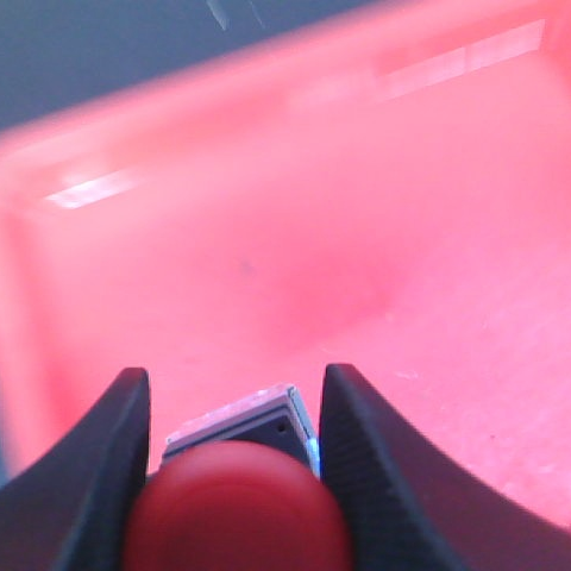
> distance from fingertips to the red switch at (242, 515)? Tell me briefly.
The red switch at (242, 515) sits 0.039 m from the gripper's fingertips.
